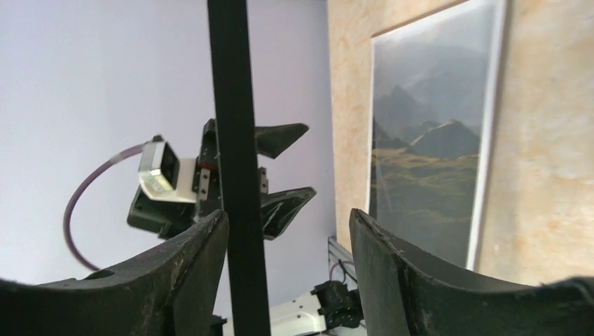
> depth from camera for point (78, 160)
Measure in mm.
745 millimetres
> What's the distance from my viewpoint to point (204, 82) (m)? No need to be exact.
0.80 metres
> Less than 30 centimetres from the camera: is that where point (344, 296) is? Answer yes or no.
no
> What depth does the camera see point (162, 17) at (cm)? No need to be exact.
76 centimetres
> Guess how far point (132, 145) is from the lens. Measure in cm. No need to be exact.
77 centimetres
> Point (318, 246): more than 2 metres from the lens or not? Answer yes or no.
no
